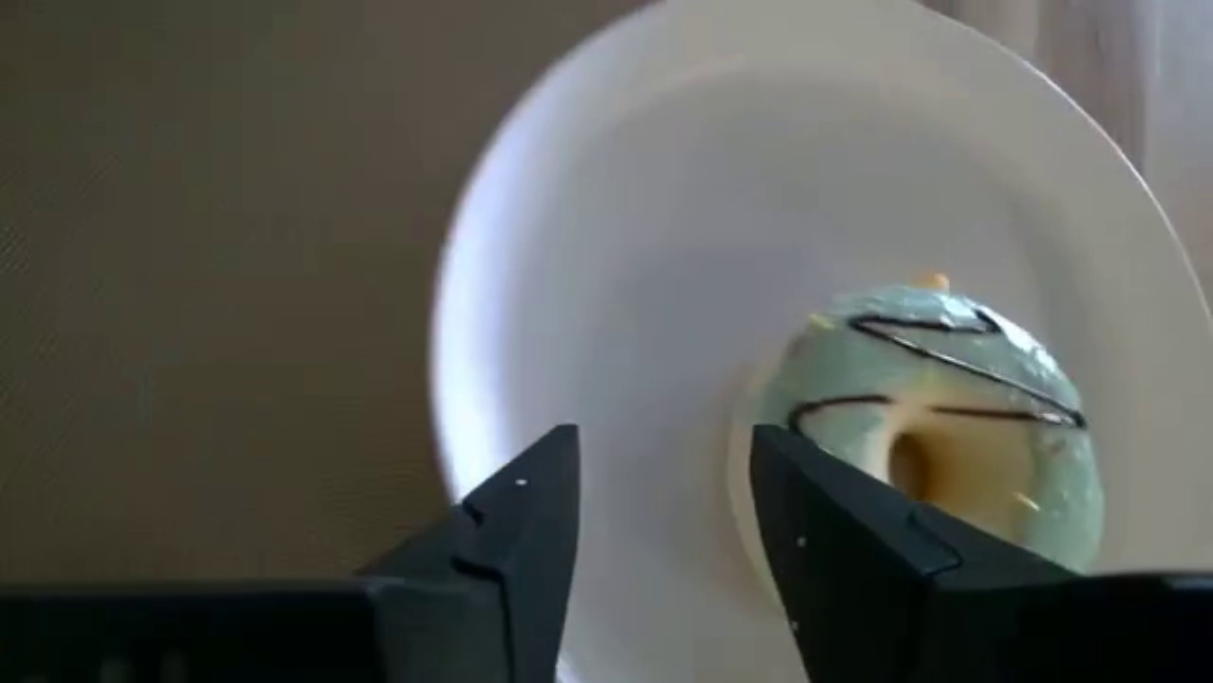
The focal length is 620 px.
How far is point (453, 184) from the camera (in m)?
0.15
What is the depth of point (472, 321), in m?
0.14
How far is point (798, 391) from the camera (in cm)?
12.3
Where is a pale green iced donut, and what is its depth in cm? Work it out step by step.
Position in the image: (920, 386)
Opposite edges: (801, 333), (1094, 468)
Size in the image = sqrt((1094 - 801)^2 + (468 - 333)^2) = 323 px
Real size ≈ 6.7 cm
Depth = focal length * real size / size in the image = 620 * 6.7 / 323 = 12.9 cm
